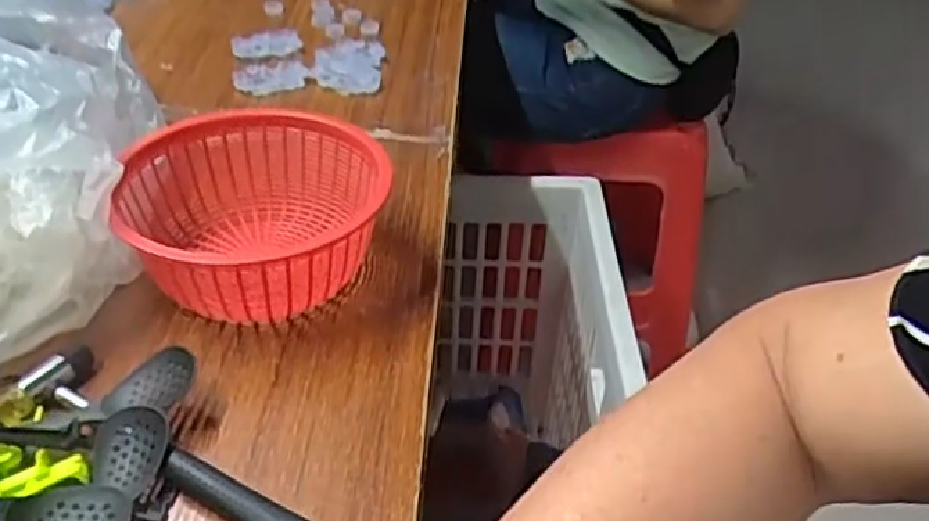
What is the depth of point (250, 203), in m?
0.55
